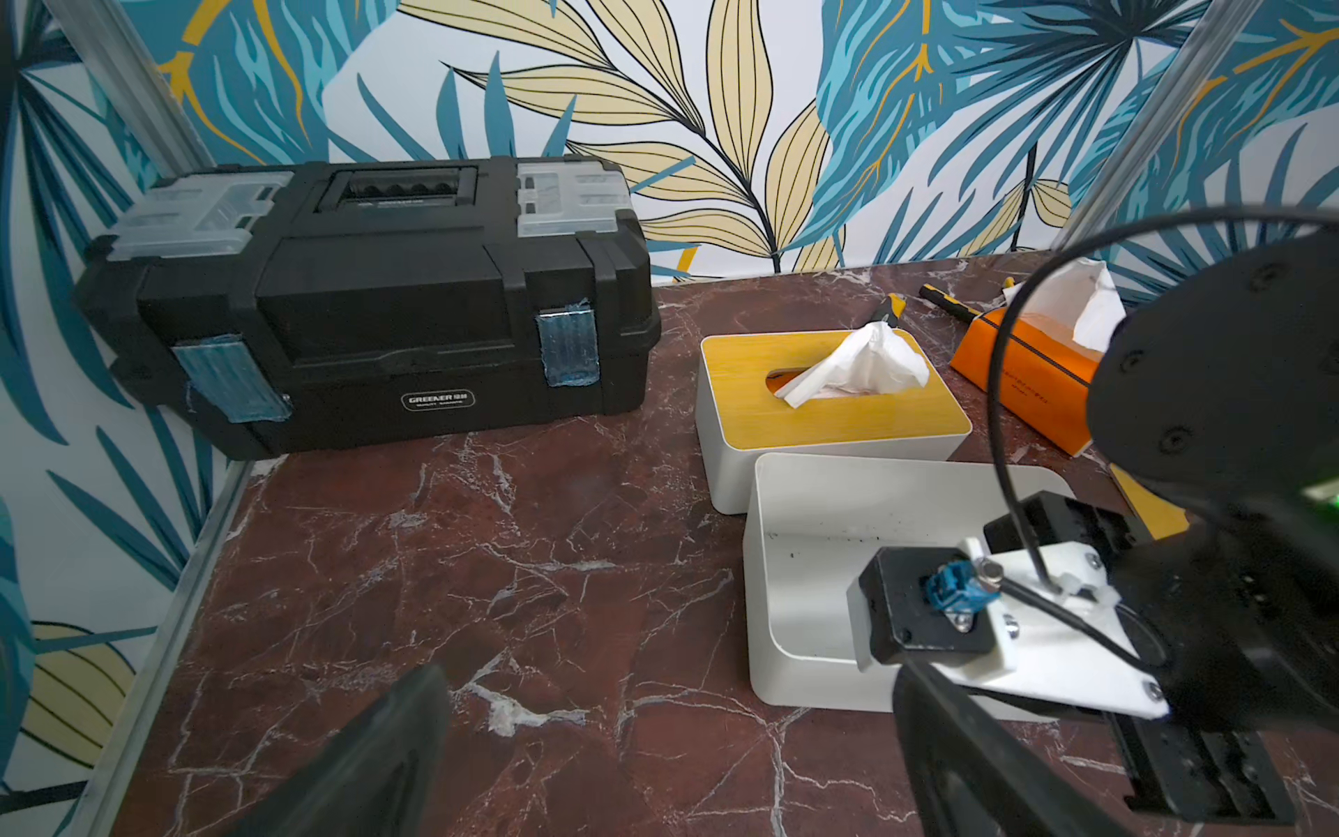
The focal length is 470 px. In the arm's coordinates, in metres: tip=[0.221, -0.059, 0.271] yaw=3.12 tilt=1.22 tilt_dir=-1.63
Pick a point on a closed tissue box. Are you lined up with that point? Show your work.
Closed tissue box: at (833, 407)
Spot straight below the gripper: (629, 819)
Error right in the image ≈ 0.153 m
Error up in the image ≈ 0.242 m
Image right, in the arm's axes = (cos(yaw), sin(yaw)) = (cos(3.12), sin(3.12)) = (-1.000, 0.022)
Image up, in the arm's axes = (-sin(yaw), cos(yaw)) = (-0.022, -1.000)
Move = error right * image right + error up * image up = 0.153 * (-1.000, 0.022) + 0.242 * (-0.022, -1.000) = (-0.158, -0.239) m
Goal = tip + move = (0.221, -0.059) + (-0.158, -0.239) = (0.063, -0.298) m
Length of the move = sqrt((-0.158)^2 + (-0.239)^2) = 0.287 m
Lined up (within 0.02 m)? 0.287 >= 0.02, so no
